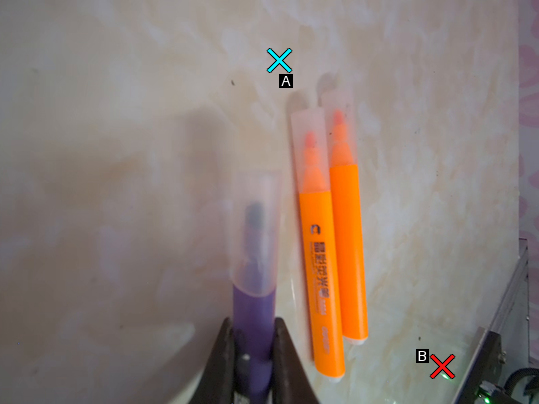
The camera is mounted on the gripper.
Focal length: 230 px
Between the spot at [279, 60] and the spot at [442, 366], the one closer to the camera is the spot at [279, 60].
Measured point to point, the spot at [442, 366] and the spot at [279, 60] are 317 mm apart.
